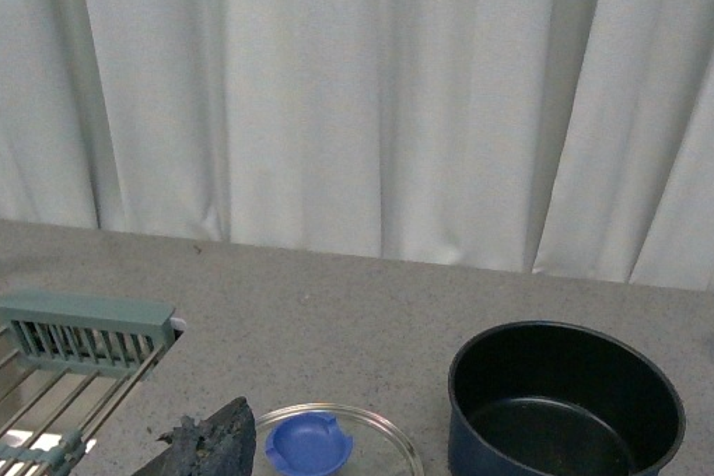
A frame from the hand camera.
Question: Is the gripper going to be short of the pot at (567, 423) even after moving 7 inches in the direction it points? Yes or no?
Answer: Yes.

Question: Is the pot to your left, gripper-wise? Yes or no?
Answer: No.

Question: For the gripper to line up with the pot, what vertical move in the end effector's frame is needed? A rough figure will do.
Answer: Down by 10 inches.

